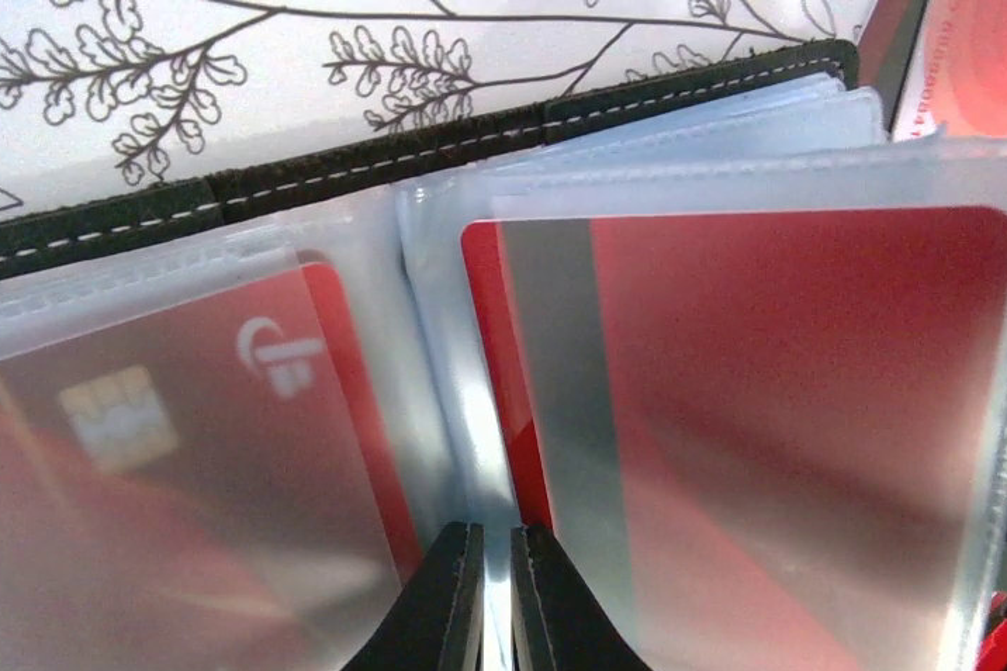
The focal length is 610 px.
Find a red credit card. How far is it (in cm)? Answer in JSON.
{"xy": [764, 345], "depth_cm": 6.3}
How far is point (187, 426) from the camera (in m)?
0.072
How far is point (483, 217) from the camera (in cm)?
7.5
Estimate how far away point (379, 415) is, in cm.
8.2
